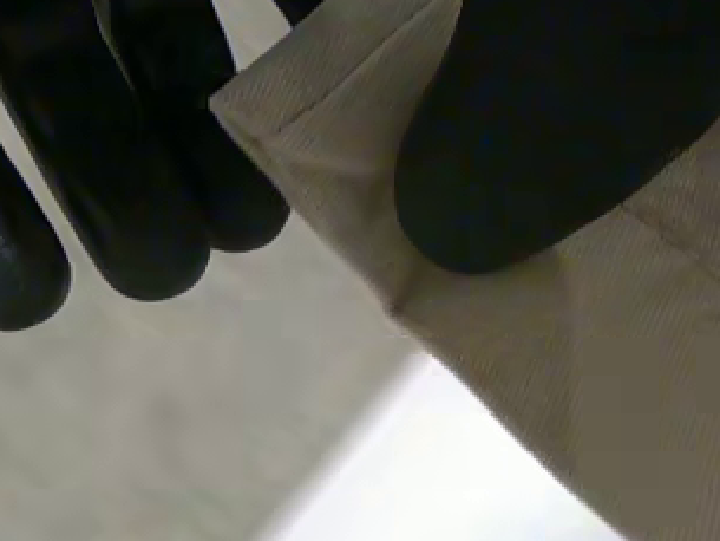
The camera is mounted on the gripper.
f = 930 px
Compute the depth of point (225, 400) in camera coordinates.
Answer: 56.6 centimetres
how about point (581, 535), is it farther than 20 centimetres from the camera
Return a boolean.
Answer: true
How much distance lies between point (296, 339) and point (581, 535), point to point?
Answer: 28.5 centimetres
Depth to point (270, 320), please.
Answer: 57.2 centimetres
